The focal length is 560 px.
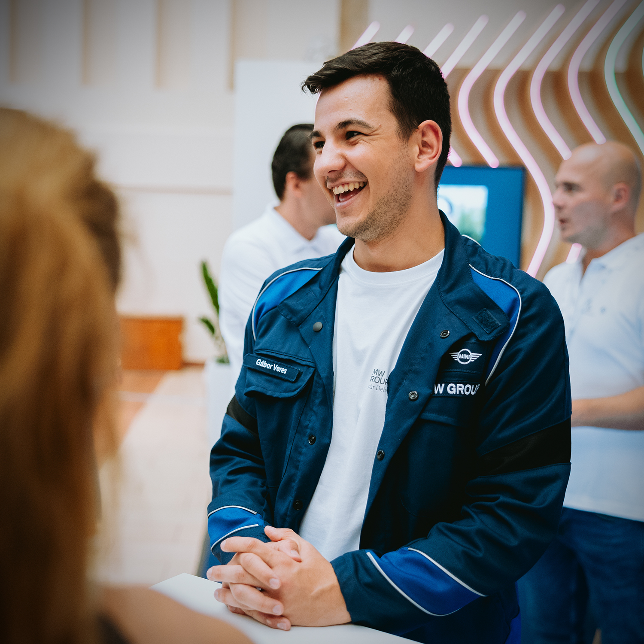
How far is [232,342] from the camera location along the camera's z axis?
2627mm

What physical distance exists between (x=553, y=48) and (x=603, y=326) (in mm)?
3074

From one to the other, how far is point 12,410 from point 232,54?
7.57 m

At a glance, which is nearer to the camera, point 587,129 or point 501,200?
point 501,200

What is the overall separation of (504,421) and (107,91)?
779 centimetres

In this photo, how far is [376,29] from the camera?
4004 mm

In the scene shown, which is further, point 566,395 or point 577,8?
point 577,8

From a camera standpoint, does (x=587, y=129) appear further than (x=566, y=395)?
Yes

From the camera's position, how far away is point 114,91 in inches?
292

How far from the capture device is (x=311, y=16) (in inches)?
253

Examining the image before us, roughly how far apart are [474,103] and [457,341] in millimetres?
3557

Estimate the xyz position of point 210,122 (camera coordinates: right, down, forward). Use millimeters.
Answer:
(-1511, -2701, 7605)

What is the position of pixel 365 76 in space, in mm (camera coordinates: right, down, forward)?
(100, -569, 1306)

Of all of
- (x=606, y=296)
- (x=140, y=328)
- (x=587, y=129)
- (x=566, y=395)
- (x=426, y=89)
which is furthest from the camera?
(x=140, y=328)

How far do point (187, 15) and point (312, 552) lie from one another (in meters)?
7.69

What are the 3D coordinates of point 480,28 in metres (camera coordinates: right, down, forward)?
(1.32, -2.44, 4.67)

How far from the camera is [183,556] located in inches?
123

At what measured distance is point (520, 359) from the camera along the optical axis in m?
1.10

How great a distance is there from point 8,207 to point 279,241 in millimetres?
2063

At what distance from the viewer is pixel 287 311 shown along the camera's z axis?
4.45 feet

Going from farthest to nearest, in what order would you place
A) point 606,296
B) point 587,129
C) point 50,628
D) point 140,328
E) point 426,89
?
point 140,328
point 587,129
point 606,296
point 426,89
point 50,628

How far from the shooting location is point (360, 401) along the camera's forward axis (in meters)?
1.23

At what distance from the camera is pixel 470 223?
3.24m
